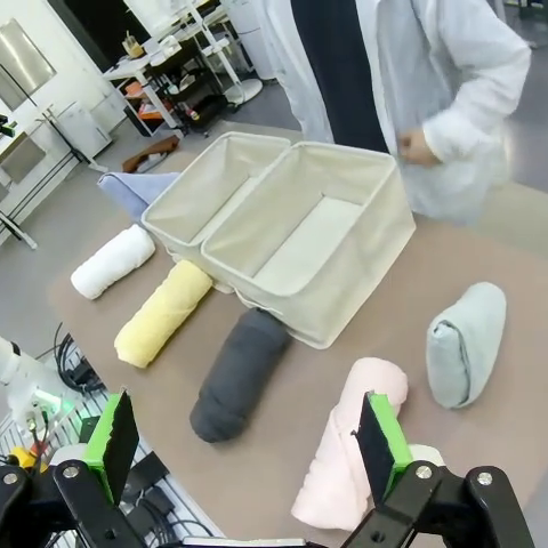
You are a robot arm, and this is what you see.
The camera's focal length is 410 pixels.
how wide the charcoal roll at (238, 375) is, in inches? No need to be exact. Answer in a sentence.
The charcoal roll at (238, 375) is roughly 3 inches across.
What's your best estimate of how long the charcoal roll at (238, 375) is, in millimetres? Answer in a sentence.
The estimated length of the charcoal roll at (238, 375) is 207 millimetres.
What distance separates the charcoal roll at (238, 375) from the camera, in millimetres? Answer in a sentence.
From the lens, the charcoal roll at (238, 375) is about 579 millimetres away.
